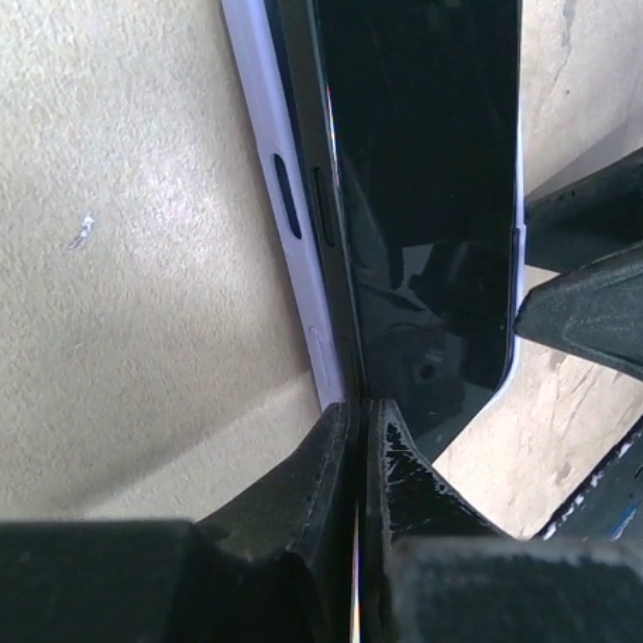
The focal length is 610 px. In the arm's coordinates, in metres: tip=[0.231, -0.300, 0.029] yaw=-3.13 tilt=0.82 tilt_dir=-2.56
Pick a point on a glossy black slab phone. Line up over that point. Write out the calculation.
Glossy black slab phone: at (415, 30)
Spot straight below the gripper: (319, 382)
Error right in the picture ≈ 0.019 m
Error up in the picture ≈ 0.086 m
Picture right, in the arm's axes = (cos(yaw), sin(yaw)) = (cos(-3.13), sin(-3.13)) = (-1.000, -0.012)
Picture up, in the arm's axes = (-sin(yaw), cos(yaw)) = (0.012, -1.000)
Move = error right × picture right + error up × picture up = 0.019 × (-1.000, -0.012) + 0.086 × (0.012, -1.000) = (-0.018, -0.086) m
Goal = tip + move = (0.231, -0.300) + (-0.018, -0.086) = (0.213, -0.386) m
Length of the move = √((-0.018)² + (-0.086)²) = 0.088 m
Lined up to begin with (within 0.02 m)? 0.088 ≥ 0.02, so no
